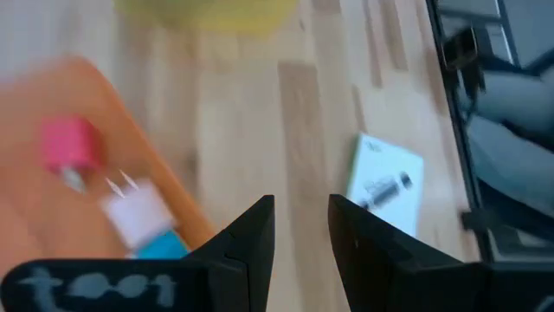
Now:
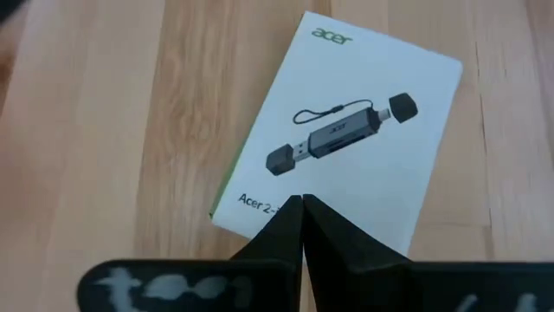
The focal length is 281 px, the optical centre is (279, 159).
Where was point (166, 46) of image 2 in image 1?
[289, 147]
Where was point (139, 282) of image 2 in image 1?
on the gripper
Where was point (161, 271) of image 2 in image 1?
on the gripper
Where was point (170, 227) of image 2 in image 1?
[312, 245]
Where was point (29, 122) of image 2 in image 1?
[221, 196]
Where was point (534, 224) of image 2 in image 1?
[451, 222]
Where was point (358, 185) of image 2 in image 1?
[394, 215]
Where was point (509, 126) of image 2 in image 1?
[439, 181]
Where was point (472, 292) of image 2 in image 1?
on the gripper
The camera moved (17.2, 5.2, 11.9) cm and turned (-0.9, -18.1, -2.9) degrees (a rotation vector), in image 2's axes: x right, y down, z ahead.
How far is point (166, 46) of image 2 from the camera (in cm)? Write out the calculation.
Same point in image 1: (289, 147)
Lens distortion: small
Corrected for the turn = (289, 147) rotated by (0.9, 18.1, 2.9) degrees = (383, 145)
Parallax in x = 383 − 166 = 217 px
Pixels from centre = 383 − 279 = 104 px
Depth = (focal length × move right − pixels from centre × move ahead) / parallax = (281 × 17.2 − 104 × 11.9) / 217 = (4833.2 − 1237.6) / 217 = 3595.6 / 217 = 16.6 cm
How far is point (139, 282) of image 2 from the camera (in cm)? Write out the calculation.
Same point in image 1: it moves with the camera, so can't triangulate
Depth by eye ≈ 3.4 cm
